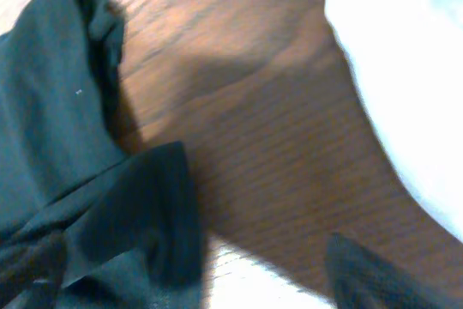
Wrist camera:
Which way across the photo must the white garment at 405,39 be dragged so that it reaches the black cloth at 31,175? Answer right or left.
Left.
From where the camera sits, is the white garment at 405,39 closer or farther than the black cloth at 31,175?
Closer.
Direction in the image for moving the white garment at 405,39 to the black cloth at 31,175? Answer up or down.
Down.
